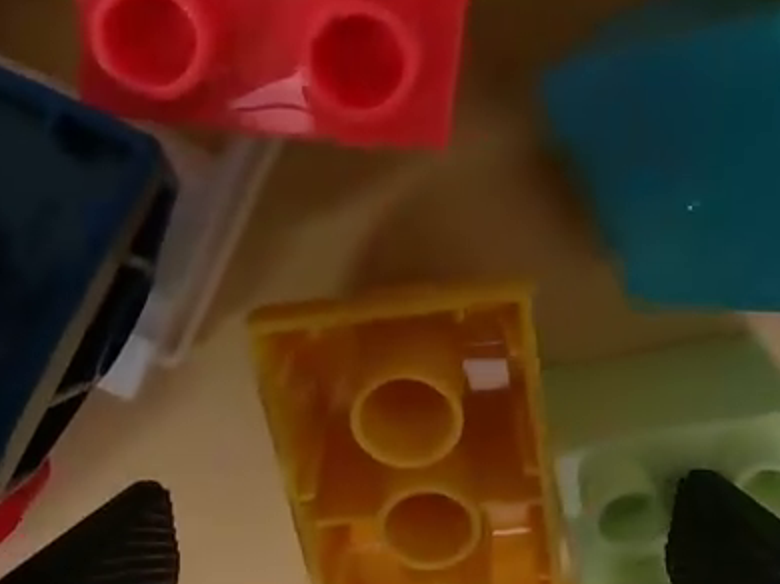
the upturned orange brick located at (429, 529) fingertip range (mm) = 7
